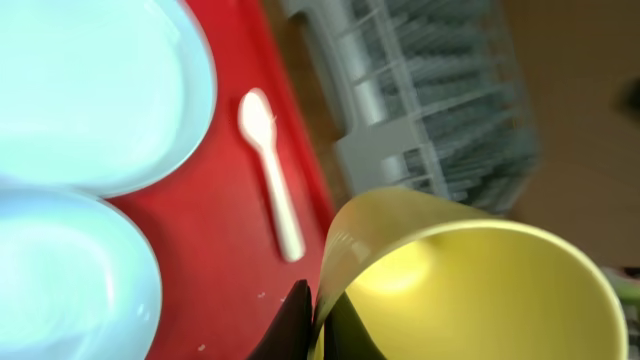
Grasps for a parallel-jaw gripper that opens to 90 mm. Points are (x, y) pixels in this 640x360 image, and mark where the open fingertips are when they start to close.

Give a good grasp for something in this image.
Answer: [[254, 181], [284, 176]]

